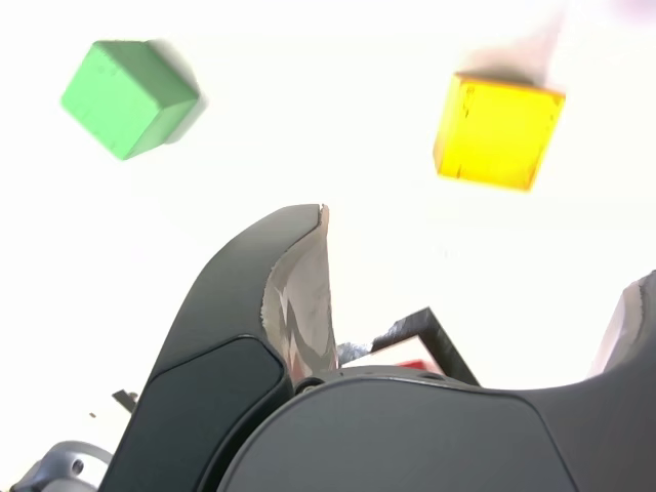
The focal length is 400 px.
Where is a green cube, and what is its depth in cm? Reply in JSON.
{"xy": [128, 97], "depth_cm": 18.5}
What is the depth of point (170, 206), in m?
0.254
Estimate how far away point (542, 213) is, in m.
0.213
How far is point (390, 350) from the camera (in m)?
0.272
